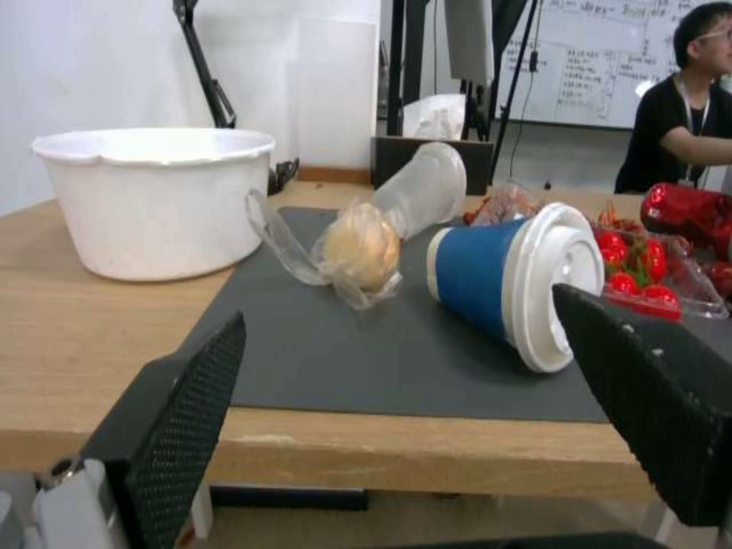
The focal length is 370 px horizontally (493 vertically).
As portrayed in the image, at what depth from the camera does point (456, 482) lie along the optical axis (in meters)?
0.206

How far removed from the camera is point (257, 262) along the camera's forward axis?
40.1 centimetres

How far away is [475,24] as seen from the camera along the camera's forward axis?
1.231m

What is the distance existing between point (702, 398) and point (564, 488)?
0.158 metres

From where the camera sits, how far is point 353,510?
1.095m

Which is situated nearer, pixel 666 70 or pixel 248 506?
pixel 248 506

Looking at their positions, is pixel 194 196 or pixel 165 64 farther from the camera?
pixel 165 64

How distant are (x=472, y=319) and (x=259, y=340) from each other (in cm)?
16.6

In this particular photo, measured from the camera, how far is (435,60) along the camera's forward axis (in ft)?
7.631

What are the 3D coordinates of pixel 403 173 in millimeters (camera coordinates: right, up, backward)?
(51, 104, -483)

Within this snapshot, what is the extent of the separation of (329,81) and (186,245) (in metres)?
0.464

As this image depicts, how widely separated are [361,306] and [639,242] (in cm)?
31.7

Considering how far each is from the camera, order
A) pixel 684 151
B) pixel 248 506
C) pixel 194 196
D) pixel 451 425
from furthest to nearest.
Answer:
pixel 684 151 > pixel 248 506 > pixel 194 196 > pixel 451 425

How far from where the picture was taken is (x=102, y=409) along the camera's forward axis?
0.221 metres

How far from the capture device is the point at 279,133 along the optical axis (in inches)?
31.13

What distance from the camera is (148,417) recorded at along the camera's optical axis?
0.073 m

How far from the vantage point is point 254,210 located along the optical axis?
318mm

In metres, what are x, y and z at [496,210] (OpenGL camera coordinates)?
(0.165, 0.065, -0.463)

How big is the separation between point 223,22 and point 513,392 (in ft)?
2.484

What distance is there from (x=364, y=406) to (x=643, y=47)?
118.81 inches

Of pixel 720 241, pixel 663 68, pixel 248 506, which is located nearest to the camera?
pixel 720 241

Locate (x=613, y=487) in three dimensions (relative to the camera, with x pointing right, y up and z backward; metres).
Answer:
(0.138, -0.086, -0.204)

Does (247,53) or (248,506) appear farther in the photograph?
(248,506)
